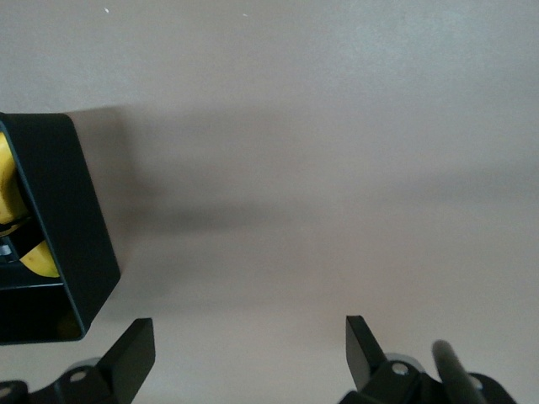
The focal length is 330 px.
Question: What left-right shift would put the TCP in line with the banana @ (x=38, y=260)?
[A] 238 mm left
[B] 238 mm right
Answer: [A] 238 mm left

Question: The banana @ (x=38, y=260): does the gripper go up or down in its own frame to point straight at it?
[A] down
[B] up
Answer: [A] down

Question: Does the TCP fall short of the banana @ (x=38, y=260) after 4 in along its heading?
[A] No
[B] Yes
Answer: [B] Yes

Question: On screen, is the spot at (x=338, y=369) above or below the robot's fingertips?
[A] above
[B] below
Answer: [B] below

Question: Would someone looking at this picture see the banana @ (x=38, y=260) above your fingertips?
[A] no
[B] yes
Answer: [B] yes

